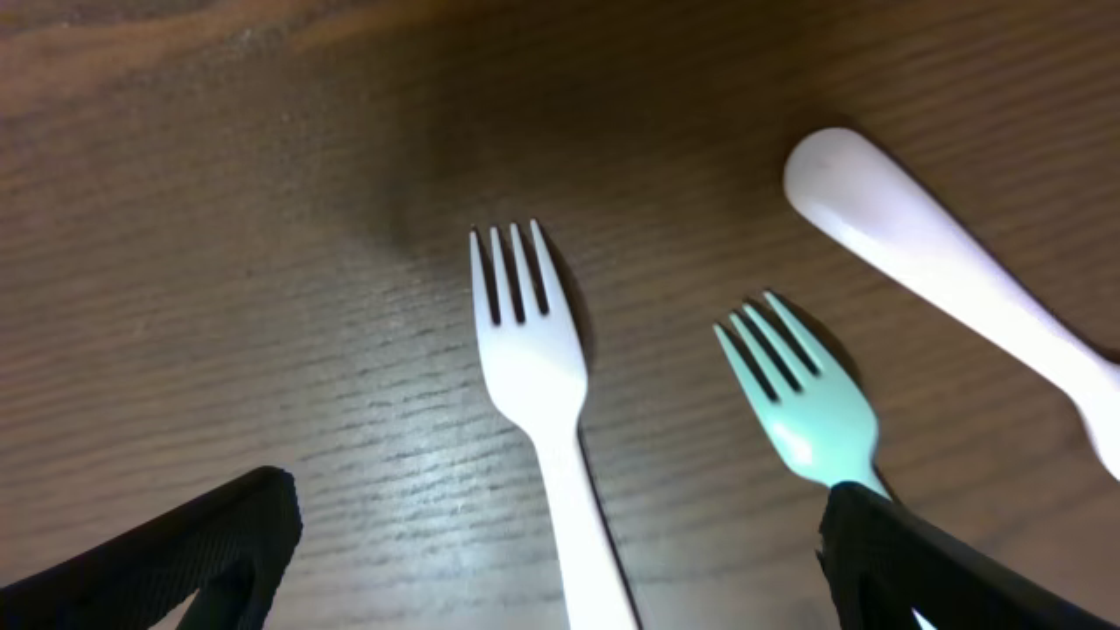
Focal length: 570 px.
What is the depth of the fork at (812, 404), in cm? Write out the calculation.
True span ≈ 2.5 cm
Edges: (766, 434), (850, 381)
Span in pixels = √((850 - 766)² + (434 - 381)²) = 99 px
Depth = focal length · true span / span in pixels = 570 · 2.5 / 99 = 14.4 cm
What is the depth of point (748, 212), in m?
0.142
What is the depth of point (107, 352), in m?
0.152
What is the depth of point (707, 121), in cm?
13.6
